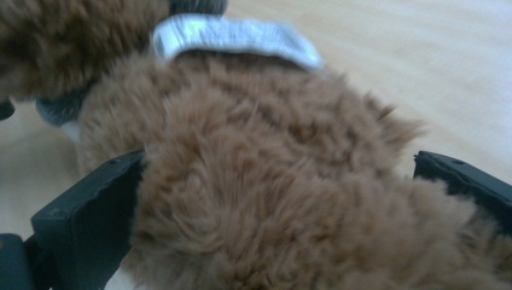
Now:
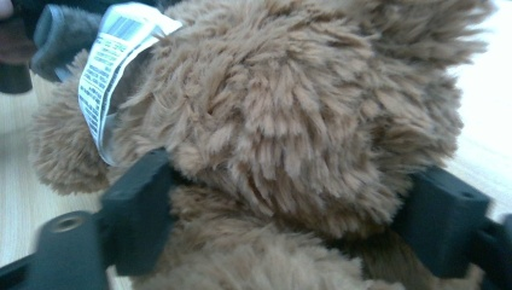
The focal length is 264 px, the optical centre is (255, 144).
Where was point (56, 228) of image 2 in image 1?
on the gripper
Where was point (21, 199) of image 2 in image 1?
[12, 211]
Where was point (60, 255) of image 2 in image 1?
on the gripper
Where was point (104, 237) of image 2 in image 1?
on the gripper
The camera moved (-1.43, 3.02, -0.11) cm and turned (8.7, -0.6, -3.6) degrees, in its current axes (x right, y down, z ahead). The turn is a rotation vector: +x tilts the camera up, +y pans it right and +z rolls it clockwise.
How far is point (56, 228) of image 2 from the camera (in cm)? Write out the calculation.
Same point in image 1: it moves with the camera, so can't triangulate
Depth by eye ≈ 5.9 cm
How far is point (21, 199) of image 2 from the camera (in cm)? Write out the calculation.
Same point in image 1: (12, 211)
Lens distortion: small
Without the rotation = (12, 211) rotated by (-8.7, 0.6, 3.6) degrees = (1, 238)
Disparity in y = 238 - 199 = 39 px
Pixels from centre = 238 - 144 = 94 px
Depth = (focal length × move down - pixels from centre × move ahead) / disparity = (264 × 3.02 - 94 × (-0.11)) / 39 = (797.28 - (-10.34)) / 39 = 807.62 / 39 = 20.7 cm
